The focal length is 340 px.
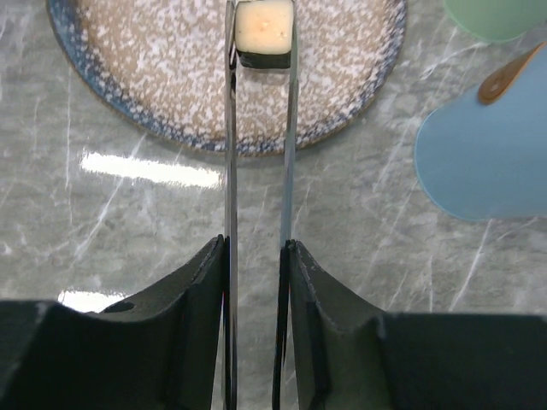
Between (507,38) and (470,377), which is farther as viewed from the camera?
(507,38)

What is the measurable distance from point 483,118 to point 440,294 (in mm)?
146

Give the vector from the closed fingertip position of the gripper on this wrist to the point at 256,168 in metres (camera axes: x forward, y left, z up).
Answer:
(0.114, 0.006, 0.048)

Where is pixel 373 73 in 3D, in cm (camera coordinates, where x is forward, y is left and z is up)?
(26.4, -8.0, 10.7)

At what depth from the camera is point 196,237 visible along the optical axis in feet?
0.828

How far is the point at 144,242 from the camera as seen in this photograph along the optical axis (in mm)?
247

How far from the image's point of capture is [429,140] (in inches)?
10.41

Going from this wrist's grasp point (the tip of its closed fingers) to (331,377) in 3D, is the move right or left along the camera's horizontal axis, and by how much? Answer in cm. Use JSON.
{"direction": "right", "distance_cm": 1.6}

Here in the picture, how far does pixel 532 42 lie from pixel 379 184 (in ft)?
0.678

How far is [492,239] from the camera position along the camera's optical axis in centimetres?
28.6

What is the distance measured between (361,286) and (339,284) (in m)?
0.186

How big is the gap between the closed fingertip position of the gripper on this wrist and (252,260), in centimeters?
11.0

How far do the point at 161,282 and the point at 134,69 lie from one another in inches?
8.19

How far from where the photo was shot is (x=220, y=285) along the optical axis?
0.127 m

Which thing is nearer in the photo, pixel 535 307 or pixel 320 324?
pixel 320 324

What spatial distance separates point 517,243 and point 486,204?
0.289 ft

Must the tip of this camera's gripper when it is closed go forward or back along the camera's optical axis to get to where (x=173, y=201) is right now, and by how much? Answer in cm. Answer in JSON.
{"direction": "forward", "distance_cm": 10.3}

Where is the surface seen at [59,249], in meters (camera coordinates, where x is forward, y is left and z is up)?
(0.238, 0.153, -0.031)

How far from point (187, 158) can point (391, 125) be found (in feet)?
0.561

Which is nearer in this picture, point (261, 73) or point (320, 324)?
point (320, 324)

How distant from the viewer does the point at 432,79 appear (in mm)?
291

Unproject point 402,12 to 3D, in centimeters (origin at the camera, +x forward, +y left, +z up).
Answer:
(26.6, -10.5, 15.7)

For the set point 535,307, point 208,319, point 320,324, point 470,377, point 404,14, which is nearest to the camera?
point 470,377

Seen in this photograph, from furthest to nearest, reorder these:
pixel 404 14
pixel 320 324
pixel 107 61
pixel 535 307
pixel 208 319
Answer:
pixel 535 307 > pixel 404 14 > pixel 107 61 > pixel 208 319 > pixel 320 324

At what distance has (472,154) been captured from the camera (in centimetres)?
22.0

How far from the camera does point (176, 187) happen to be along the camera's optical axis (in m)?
0.253

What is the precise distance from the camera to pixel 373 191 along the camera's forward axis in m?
0.275
